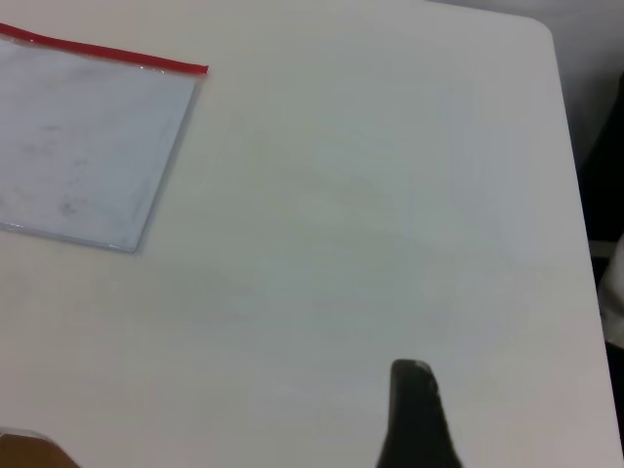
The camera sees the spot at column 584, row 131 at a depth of 39 inches.
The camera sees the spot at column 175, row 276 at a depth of 20 inches.
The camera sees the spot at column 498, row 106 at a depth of 26 inches.
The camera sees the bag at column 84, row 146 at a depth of 23 inches.
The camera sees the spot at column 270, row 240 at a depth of 22 inches.
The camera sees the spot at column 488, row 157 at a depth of 25 inches.
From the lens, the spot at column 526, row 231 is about 23 inches away.
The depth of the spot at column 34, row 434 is 17 inches.
